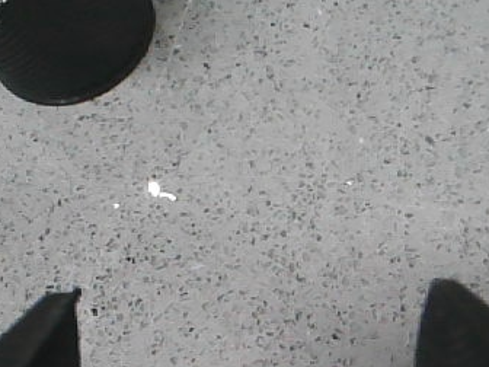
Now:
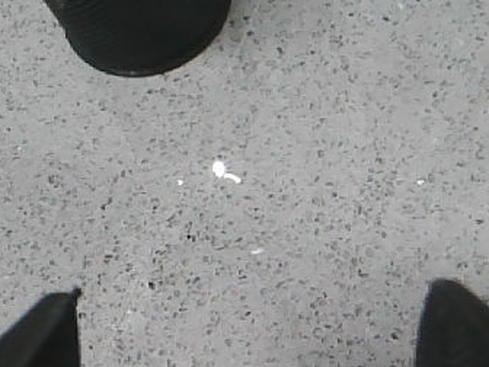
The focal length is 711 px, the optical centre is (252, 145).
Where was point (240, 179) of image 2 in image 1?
[176, 197]
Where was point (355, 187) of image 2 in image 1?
[288, 193]
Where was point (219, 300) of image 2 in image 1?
[161, 319]
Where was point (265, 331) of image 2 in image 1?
[209, 345]
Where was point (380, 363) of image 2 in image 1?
[323, 365]
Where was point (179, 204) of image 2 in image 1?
[117, 228]
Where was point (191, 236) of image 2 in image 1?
[131, 258]
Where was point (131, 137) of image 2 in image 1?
[65, 165]
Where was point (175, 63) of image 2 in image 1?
[104, 88]
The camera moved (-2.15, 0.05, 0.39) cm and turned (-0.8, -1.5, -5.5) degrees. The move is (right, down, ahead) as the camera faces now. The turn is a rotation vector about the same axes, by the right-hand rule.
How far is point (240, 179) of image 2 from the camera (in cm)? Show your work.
Same point in image 1: (176, 197)
Lens distortion: small
Corrected for the turn = (176, 197) rotated by (0.8, 1.5, 5.5) degrees = (191, 180)
Disparity in x = 191 - 240 = -49 px
Pixels from centre = 191 - 252 = -61 px
Depth = (focal length * move right - pixels from centre * move ahead) / disparity = (711 * (-2.15) - (-61) * 0.39) / (-49) = (-1528.65 - (-23.79)) / (-49) = -1504.86 / (-49) = 30.7 cm
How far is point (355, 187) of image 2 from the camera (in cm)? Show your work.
Same point in image 1: (288, 193)
Lens distortion: small
Corrected for the turn = (288, 193) rotated by (0.8, 1.5, 5.5) degrees = (302, 187)
Disparity in x = 302 - 355 = -53 px
Pixels from centre = 302 - 252 = 50 px
Depth = (focal length * move right - pixels from centre * move ahead) / disparity = (711 * (-2.15) - 50 * 0.39) / (-53) = (-1528.65 - 19.5) / (-53) = -1548.15 / (-53) = 29.2 cm
